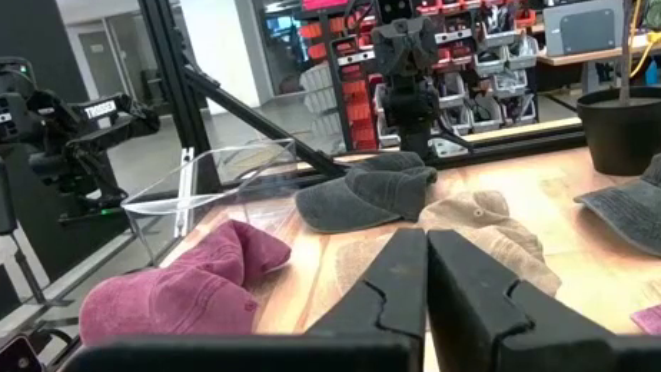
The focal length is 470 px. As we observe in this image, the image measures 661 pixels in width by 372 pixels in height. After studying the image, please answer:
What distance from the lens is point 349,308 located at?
6.7 centimetres

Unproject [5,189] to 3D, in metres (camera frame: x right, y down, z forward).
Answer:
(-0.440, 0.003, 0.676)

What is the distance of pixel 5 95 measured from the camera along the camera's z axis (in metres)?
0.66

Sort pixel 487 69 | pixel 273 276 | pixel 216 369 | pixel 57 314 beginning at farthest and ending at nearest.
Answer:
1. pixel 57 314
2. pixel 487 69
3. pixel 273 276
4. pixel 216 369

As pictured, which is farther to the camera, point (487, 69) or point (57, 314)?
point (57, 314)

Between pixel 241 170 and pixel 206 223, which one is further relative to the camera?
pixel 241 170

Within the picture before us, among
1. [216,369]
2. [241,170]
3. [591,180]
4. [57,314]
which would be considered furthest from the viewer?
[57,314]

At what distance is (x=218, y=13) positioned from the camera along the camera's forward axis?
5.07m

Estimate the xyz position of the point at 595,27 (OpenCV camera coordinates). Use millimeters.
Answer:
(1257, -748, 2035)

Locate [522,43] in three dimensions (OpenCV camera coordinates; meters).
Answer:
(0.945, -0.699, 2.158)

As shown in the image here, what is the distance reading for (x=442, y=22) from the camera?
2265 mm

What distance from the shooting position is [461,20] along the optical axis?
2.25 m

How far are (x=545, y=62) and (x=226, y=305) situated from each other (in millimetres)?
2165

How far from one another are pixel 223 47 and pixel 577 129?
4.89 meters

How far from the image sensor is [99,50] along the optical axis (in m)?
4.65

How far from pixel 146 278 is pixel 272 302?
0.415ft

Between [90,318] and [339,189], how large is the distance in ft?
1.02

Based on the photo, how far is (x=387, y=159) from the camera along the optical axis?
0.68m

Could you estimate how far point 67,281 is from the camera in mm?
2831

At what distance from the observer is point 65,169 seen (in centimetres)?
82.1

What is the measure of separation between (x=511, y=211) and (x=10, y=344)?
0.51 m

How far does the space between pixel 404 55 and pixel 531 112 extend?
1.95m
